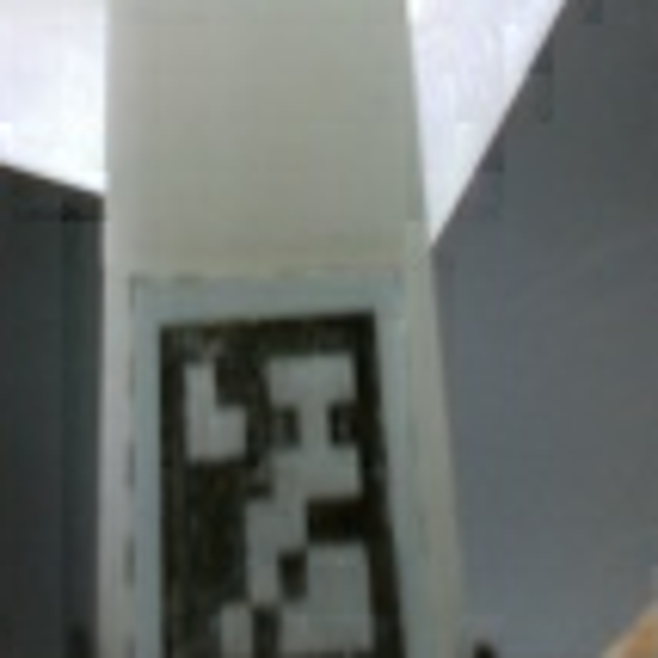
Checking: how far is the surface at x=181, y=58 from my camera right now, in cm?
8.3
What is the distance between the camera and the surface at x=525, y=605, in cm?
32.0
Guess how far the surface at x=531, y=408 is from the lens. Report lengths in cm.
26.1
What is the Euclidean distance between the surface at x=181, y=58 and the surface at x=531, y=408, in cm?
19.1
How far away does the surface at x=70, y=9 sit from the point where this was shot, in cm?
13.5
